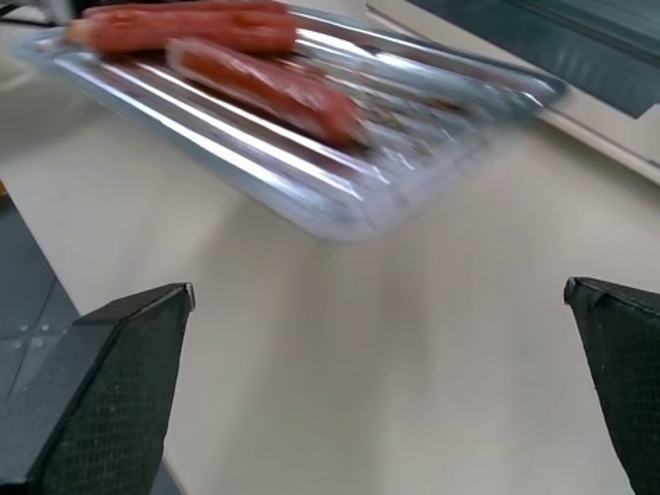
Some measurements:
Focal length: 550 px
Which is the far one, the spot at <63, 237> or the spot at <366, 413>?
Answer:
the spot at <63, 237>
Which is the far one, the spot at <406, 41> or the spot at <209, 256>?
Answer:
the spot at <209, 256>
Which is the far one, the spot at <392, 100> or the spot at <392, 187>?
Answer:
the spot at <392, 100>
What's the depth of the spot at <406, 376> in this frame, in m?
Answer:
0.231 m
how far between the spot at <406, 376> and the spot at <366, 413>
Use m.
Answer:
0.025 m
